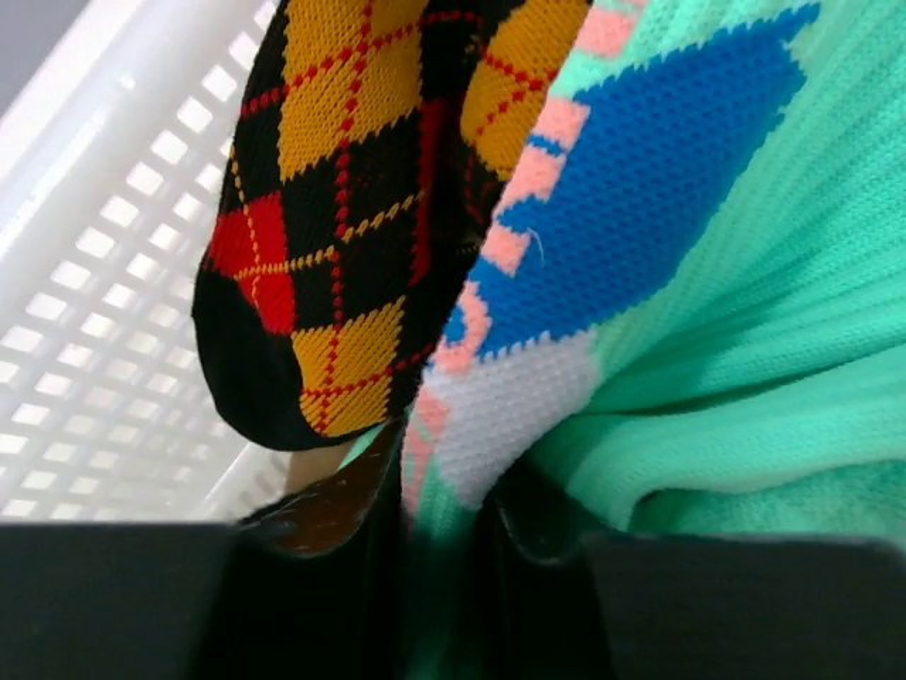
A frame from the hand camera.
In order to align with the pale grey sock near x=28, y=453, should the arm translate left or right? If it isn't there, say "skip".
skip

